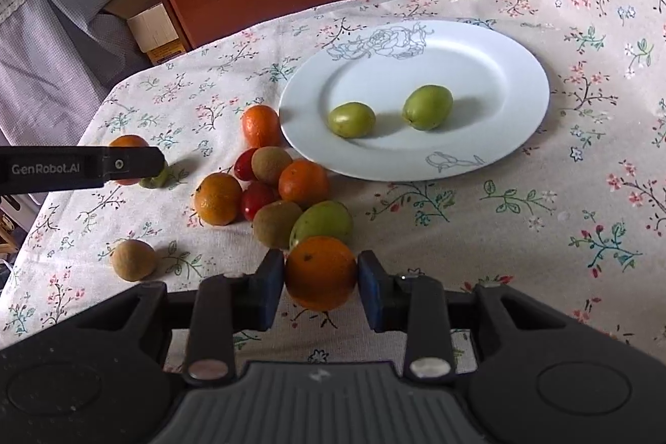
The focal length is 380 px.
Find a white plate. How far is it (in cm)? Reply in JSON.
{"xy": [496, 81], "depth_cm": 26.2}
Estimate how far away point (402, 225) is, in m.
0.205
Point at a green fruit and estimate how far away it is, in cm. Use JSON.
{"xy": [429, 104], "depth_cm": 23.1}
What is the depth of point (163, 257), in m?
0.236
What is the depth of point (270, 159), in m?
0.243
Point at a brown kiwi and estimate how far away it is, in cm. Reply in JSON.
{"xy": [274, 221], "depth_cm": 20.8}
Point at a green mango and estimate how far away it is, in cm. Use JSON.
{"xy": [324, 218], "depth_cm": 19.5}
